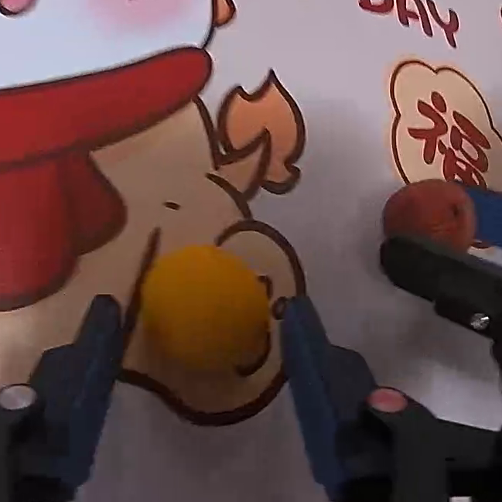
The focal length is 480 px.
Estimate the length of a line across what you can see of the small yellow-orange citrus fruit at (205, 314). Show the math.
True size ≈ 3.4 cm
Edges: (201, 373), (210, 245)
Size in the image = √((210 − 201)² + (373 − 245)²) = 128 px
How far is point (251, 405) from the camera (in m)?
0.135
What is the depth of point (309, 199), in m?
0.164
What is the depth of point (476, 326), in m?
0.100
